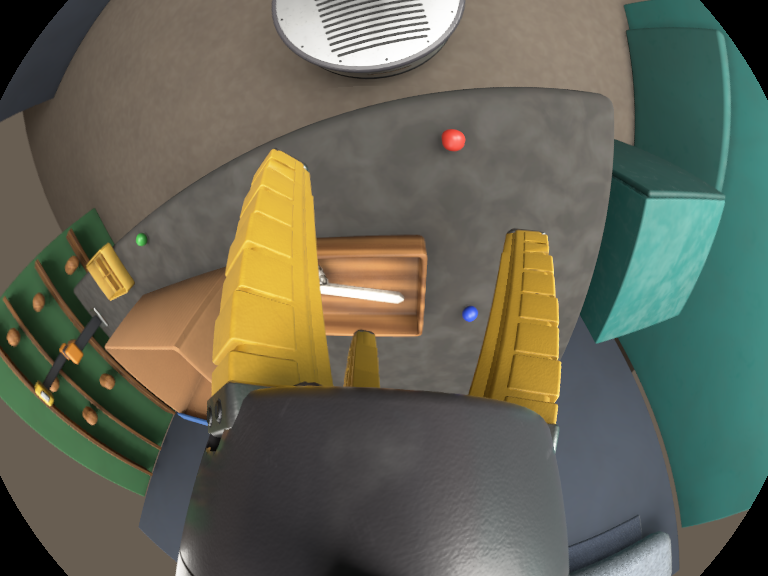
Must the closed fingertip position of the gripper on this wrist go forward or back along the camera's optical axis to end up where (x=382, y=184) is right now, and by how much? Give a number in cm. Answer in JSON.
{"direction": "forward", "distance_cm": 15.7}

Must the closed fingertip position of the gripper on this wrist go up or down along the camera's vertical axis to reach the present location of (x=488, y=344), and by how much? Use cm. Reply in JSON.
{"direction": "down", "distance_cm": 3.3}

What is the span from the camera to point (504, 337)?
0.234 ft

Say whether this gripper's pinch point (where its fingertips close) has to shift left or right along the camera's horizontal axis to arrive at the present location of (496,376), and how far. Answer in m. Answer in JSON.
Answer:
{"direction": "right", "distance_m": 0.026}

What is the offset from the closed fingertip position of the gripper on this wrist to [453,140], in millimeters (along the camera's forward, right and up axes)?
(96, 67, 137)

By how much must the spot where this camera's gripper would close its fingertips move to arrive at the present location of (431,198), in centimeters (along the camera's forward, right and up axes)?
(16.4, 5.3, 9.3)

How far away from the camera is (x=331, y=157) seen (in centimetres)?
27.1

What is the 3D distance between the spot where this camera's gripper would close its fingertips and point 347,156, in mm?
198

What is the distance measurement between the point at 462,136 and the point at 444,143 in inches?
0.83

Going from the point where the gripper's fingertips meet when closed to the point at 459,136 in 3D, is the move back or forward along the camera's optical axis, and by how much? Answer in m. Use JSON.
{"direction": "forward", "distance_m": 0.093}

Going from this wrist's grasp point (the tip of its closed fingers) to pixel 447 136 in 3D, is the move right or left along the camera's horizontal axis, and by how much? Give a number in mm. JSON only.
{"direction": "right", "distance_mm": 62}

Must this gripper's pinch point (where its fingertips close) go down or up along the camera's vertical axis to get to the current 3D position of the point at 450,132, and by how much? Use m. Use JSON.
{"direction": "up", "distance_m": 0.146}

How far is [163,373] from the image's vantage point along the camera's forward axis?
1.539 ft

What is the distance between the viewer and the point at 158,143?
826 millimetres

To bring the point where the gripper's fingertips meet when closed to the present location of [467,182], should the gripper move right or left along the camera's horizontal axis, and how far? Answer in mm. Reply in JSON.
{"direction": "right", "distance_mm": 96}

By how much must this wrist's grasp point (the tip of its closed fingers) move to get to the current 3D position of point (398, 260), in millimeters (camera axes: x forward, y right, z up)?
(219, 15, 22)

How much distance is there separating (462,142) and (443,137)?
21mm

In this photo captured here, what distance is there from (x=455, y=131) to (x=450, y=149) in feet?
0.069

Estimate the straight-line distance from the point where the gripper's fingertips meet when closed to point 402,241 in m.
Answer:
0.188

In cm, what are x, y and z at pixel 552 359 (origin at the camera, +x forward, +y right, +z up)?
(6.1, 4.9, -2.1)
